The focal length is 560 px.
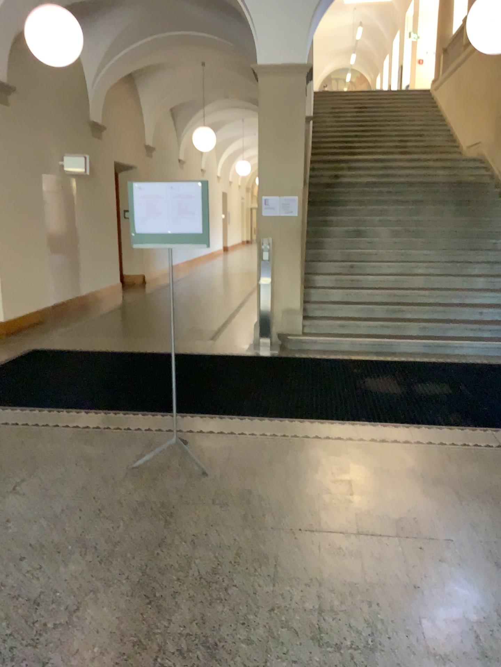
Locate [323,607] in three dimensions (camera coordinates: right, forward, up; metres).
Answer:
(0.31, 2.31, -1.16)

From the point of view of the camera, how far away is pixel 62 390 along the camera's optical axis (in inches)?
191

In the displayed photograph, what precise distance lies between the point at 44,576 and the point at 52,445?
150 centimetres

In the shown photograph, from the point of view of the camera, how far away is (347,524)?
2.92 meters

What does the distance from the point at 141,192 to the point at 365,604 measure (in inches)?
97.8

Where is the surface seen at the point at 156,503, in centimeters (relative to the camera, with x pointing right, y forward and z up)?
(-52, 312, -99)

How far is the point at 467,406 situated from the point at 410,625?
270 cm

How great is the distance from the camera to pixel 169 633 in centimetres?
216

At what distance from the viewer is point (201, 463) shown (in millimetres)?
3609

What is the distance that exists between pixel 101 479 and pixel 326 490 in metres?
1.35

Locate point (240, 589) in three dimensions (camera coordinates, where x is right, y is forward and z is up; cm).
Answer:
(-4, 241, -113)

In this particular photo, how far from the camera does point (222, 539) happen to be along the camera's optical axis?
277cm

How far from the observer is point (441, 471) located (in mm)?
3488

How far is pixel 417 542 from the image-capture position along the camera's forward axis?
2744mm

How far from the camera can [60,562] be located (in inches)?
101

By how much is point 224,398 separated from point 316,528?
1.99m

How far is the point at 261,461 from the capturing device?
3.66m
